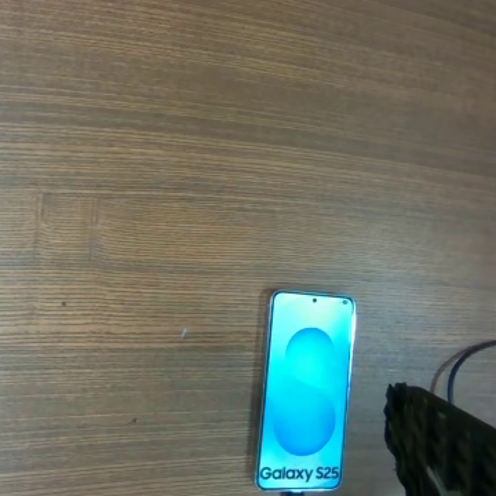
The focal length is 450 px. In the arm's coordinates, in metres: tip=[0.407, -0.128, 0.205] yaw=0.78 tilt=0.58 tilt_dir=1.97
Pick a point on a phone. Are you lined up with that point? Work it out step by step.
Phone: pixel (313, 318)
Where the gripper would land: (109, 322)
Gap right in the image ≈ 0.151 m
Gap up in the image ≈ 0.002 m
Image right, in the arm's axes = (cos(yaw), sin(yaw)) = (cos(0.78), sin(0.78)) = (0.711, 0.703)
Image up, in the arm's axes = (-sin(yaw), cos(yaw)) = (-0.703, 0.711)
Move = gap right * image right + gap up * image up = 0.151 * (0.711, 0.703) + 0.002 * (-0.703, 0.711) = (0.106, 0.108) m
Target = tip + move = (0.407, -0.128) + (0.106, 0.108) = (0.513, -0.020) m
Distance to move = sqrt(0.106^2 + 0.108^2) = 0.151 m
Lined up (within 0.02 m)? 0.151 >= 0.02, so no
